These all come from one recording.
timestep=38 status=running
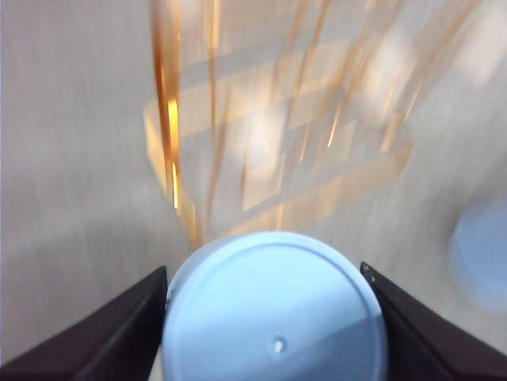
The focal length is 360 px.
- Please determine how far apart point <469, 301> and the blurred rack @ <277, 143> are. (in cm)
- 22.0 cm.
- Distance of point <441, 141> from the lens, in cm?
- 37.9 cm.
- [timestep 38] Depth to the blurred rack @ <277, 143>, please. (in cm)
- 33.9 cm.
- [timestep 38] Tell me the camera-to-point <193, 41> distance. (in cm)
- 36.9 cm.
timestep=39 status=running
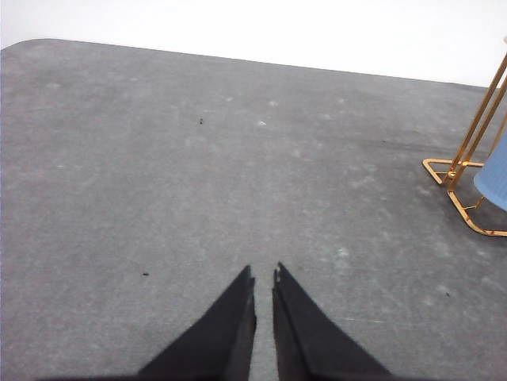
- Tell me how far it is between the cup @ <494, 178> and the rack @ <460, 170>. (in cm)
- 6.7 cm.
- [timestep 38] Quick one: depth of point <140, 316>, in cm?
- 9.7 cm.
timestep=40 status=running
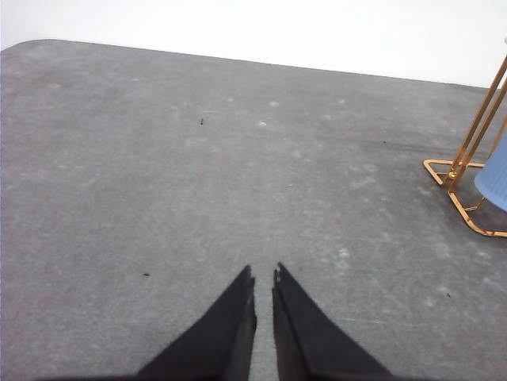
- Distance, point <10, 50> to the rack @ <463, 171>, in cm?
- 70.8 cm.
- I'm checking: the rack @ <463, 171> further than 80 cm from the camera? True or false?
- False.
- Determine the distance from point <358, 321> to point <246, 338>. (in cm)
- 16.6 cm.
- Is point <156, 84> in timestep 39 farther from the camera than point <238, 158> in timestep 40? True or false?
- True.
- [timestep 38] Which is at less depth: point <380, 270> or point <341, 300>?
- Point <341, 300>.
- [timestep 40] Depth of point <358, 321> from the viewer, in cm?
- 24.1 cm.
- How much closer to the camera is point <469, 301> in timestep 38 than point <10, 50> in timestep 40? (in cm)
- 29.0 cm.
